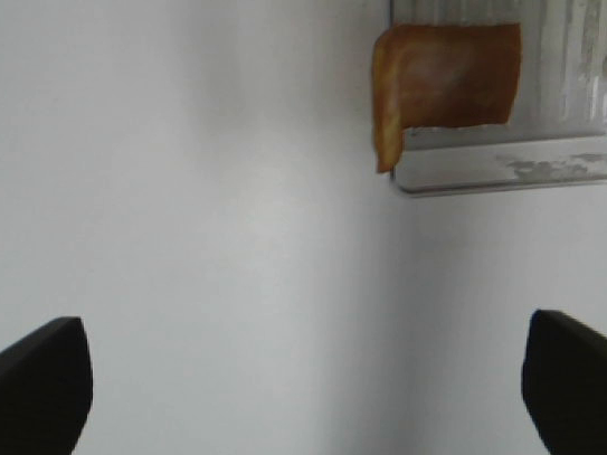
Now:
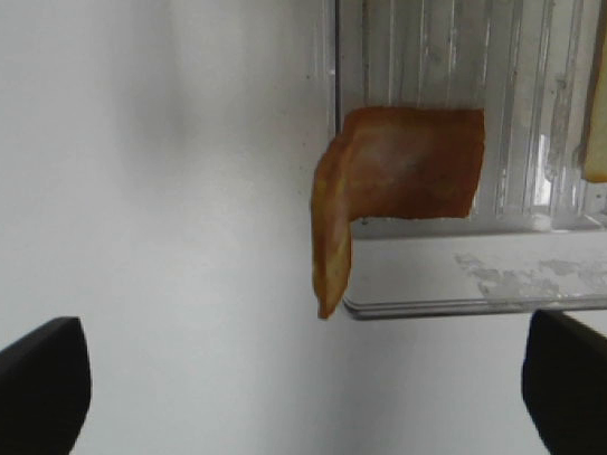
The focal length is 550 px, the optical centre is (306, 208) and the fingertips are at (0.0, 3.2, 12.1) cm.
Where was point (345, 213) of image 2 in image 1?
[398, 95]
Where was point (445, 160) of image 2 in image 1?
[486, 71]
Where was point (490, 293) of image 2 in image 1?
[525, 175]
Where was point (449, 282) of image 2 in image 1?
[489, 171]
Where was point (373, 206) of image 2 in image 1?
[422, 116]
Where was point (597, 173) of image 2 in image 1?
out of view
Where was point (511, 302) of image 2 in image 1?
[544, 180]
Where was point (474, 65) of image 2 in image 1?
out of view
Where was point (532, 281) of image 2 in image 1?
[564, 166]
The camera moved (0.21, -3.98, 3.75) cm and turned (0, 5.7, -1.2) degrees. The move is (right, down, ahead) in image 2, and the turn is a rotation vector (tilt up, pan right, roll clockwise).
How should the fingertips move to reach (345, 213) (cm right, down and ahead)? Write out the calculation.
In image 1: (398, 95)
Lens distortion: small
With the camera's turn undone = (398, 95) rotated by (0, -5.7, 1.2) degrees = (345, 98)
Shift in y = 98 - 213 = -115 px
Pixels from centre = 98 - 208 = -110 px
Depth = (focal length * move down - pixels from centre * move ahead) / shift = (550 * (-3.98) - (-110) * 3.75) / (-115) = (-2189 - (-412.5)) / (-115) = -1776.5 / (-115) = 15.4 cm
Right of the camera = (x - centre x) * depth / focal length = (345 - 306) * 15.4 / 550 = 1.1 cm
Down from the camera = (y - centre y) * depth / focal length = (213 - 208) * 15.4 / 550 = 0.1 cm
Offset = (right, down, depth) - fingertips = (1.1, 0.1, 15.4) - (0.0, 3.2, 12.1) = (1.1, -3.1, 3.3) cm
If I closed now, would that point be between the fingertips? no
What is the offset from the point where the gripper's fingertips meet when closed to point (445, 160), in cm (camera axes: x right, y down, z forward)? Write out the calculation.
In image 1: (486, 71)
Lens distortion: small
With the camera's turn undone = (486, 71) rotated by (0, -5.7, 1.2) degrees = (430, 78)
Shift in y = 78 - 160 = -82 px
Pixels from centre = 78 - 208 = -130 px
Depth = (focal length * move down - pixels from centre * move ahead) / shift = (550 * (-3.98) - (-130) * 3.75) / (-82) = (-2189 - (-487.5)) / (-82) = -1701.5 / (-82) = 20.8 cm
Right of the camera = (x - centre x) * depth / focal length = (445 - 306) * 20.8 / 550 = 5.3 cm
Down from the camera = (y - centre y) * depth / focal length = (160 - 208) * 20.8 / 550 = -1.8 cm
Offset = (right, down, depth) - fingertips = (5.3, -1.8, 20.8) - (0.0, 3.2, 12.1) = (5.3, -5.0, 8.7) cm
If I closed now, would that point be between the fingertips? no
